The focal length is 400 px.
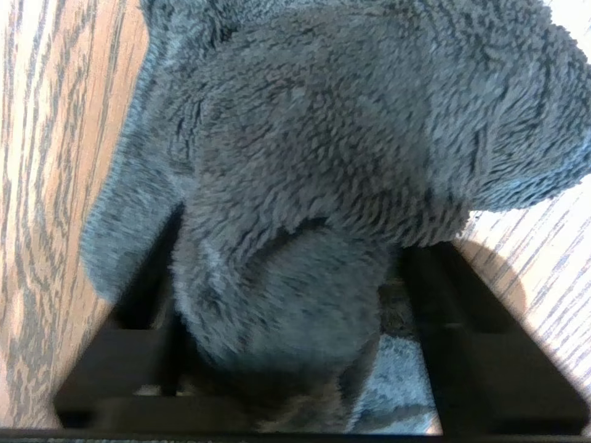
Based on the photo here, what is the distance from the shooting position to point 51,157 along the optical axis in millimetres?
128

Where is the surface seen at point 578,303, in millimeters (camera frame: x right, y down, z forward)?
(102, 29, 149)

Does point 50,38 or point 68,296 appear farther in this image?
point 68,296

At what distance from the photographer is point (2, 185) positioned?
132 millimetres

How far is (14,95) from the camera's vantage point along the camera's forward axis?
0.119 m

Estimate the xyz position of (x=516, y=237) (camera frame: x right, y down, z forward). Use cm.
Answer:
(7.4, 0.5, 13.8)

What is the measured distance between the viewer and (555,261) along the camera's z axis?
0.142 metres

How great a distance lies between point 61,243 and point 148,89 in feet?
0.263

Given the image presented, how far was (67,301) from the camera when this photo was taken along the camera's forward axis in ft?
0.503

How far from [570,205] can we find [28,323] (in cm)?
21.0

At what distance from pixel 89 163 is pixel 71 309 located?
0.217 ft

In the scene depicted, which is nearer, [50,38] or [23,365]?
[50,38]

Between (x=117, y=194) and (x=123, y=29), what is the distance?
0.050 meters

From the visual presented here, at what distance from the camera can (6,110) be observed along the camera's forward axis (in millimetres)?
121

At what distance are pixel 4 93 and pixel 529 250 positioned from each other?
18.2 centimetres

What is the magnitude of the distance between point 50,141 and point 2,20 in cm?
3.7

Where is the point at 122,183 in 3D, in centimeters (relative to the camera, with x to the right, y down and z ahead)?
(-4.7, -1.0, 10.2)

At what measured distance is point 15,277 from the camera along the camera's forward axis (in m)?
0.149

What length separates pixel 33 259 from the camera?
0.145 meters

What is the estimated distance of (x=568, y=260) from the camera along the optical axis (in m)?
0.142
